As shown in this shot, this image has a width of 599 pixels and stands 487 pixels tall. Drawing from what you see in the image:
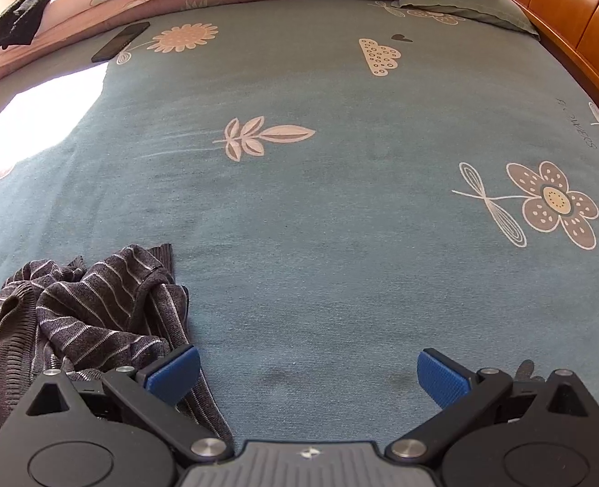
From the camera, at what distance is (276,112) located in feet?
1.409

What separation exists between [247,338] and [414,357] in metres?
0.147

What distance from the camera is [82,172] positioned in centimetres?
39.6

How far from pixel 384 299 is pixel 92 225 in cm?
33.7

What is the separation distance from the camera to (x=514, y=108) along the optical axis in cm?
45.1

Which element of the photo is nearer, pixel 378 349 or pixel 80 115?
pixel 378 349

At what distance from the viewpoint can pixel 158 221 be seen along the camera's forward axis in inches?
13.70

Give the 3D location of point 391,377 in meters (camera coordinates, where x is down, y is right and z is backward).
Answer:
(0.112, 0.077, -0.264)

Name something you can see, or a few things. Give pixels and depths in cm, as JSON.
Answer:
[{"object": "striped garment", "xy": [90, 317], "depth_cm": 22.6}]

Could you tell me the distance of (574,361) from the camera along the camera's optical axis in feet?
0.826

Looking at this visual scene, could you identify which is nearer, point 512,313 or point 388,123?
point 512,313

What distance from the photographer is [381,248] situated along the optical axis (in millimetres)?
325

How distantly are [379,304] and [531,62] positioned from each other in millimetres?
704

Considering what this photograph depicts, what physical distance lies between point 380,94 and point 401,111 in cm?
4.5

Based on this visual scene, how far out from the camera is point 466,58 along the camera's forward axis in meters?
0.527

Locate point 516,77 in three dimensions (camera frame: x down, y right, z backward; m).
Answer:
(-0.341, 0.422, -0.509)

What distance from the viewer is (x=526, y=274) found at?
0.305 m

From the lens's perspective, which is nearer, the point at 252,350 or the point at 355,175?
the point at 252,350
